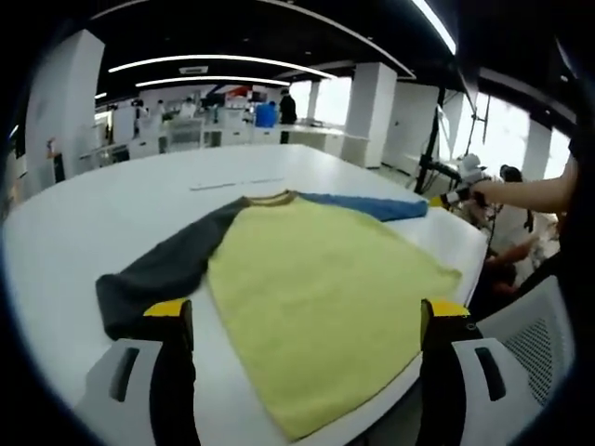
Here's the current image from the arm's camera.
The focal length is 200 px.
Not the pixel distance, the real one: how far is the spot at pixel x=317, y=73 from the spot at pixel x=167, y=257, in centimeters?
636.4 cm
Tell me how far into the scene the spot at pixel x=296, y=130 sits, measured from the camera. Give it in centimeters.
262.9 cm
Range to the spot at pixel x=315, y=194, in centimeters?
51.7 cm
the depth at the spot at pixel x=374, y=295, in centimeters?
24.4 cm
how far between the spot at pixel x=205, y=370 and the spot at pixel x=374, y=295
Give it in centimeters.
22.5 cm
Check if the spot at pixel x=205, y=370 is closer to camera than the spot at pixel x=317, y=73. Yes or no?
yes
